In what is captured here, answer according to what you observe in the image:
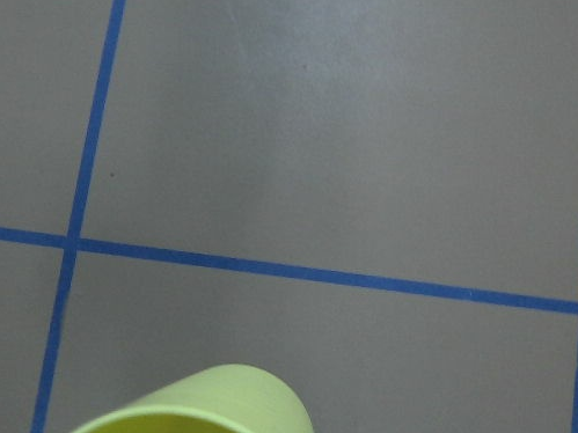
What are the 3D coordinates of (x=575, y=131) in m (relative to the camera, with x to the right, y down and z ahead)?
(0.229, -0.068, 0.433)

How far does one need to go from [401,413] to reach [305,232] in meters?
0.15

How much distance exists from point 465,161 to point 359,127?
8.8 cm

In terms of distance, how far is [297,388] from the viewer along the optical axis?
404 millimetres

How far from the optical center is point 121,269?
1.330ft

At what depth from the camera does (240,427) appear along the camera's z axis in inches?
5.01

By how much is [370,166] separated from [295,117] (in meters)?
0.07

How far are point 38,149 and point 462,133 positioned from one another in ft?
1.09

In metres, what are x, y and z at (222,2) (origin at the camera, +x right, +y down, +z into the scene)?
(-0.053, -0.173, 0.428)

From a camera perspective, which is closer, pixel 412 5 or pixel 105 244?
pixel 105 244

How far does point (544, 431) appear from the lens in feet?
1.35

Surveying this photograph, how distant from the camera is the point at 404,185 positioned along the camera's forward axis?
1.386 ft

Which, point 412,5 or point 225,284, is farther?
point 412,5

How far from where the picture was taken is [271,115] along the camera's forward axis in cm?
42.2

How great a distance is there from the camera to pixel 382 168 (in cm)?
42.3

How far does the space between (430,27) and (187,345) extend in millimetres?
318

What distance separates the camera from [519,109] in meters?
0.43

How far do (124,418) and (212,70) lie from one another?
325mm

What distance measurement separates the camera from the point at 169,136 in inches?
16.40

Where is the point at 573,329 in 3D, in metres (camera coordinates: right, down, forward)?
(0.220, 0.087, 0.419)
